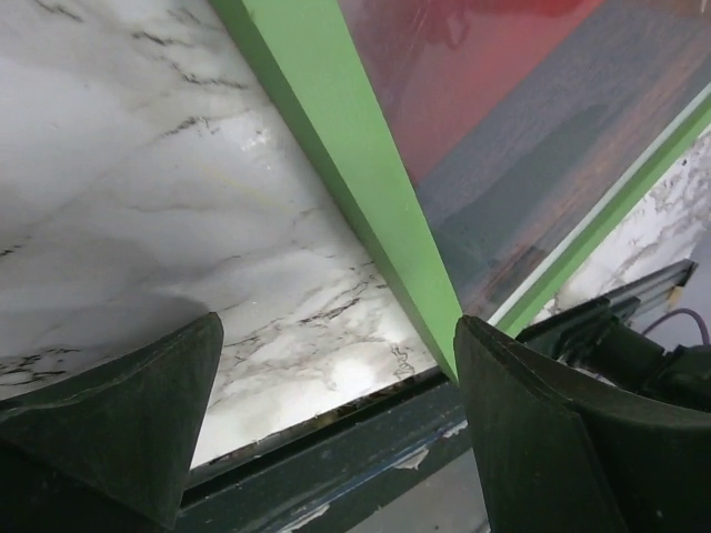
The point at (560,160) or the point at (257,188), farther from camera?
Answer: The point at (560,160)
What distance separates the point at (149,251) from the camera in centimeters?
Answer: Around 12.5 cm
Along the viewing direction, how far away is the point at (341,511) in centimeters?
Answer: Around 30.3 cm
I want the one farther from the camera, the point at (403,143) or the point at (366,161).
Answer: The point at (403,143)
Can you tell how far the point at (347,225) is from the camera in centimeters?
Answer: Around 16.9 cm
